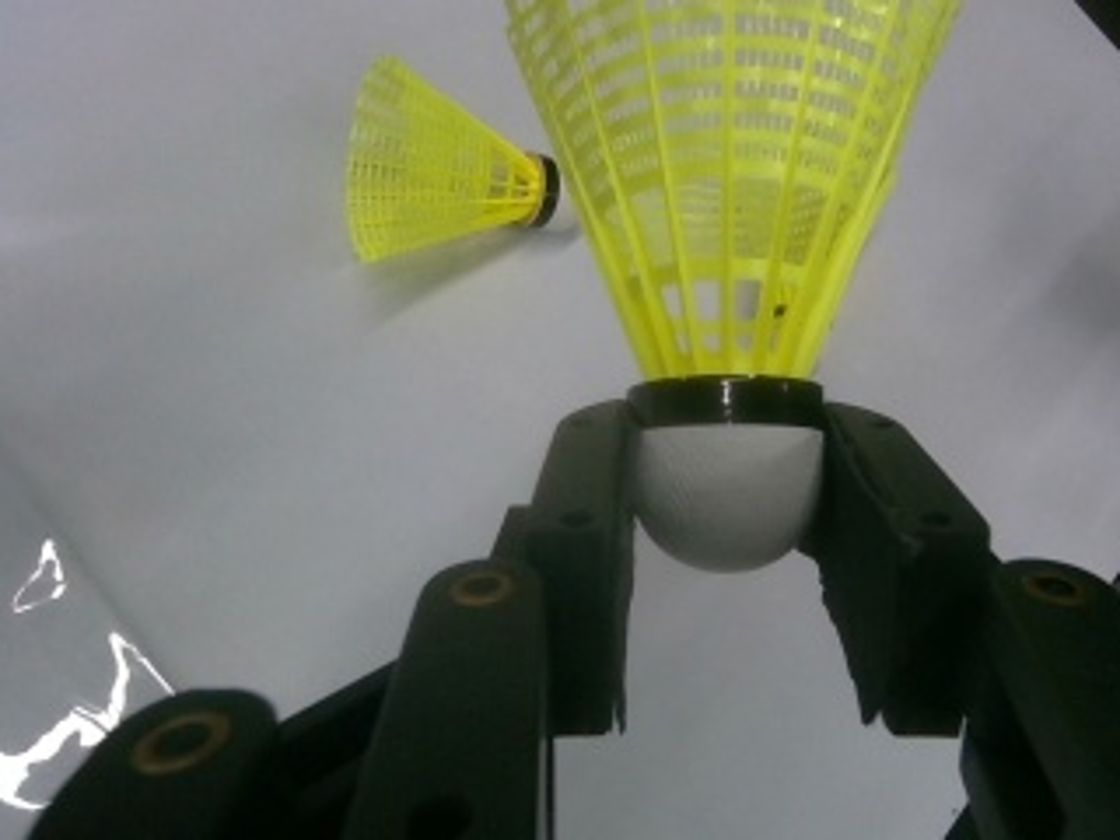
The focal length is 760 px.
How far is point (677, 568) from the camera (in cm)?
26.8
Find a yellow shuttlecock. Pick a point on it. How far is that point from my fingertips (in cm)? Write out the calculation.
Where the fingertips would meet: at (721, 463), depth ≈ 11.2 cm
Yellow shuttlecock: at (442, 183), depth ≈ 23.4 cm
Ahead = object depth - fingertip depth = 23.4 - 11.2 = 12.2 cm
Right of the fingertips ≈ -7.4 cm
Down from the fingertips ≈ -7.9 cm
Straight-line distance = √(ahead² + right² + down²) = √(12.2² + (-7.4)² + (-7.9)²) = 16.3 cm
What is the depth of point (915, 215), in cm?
36.0
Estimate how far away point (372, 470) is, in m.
0.243
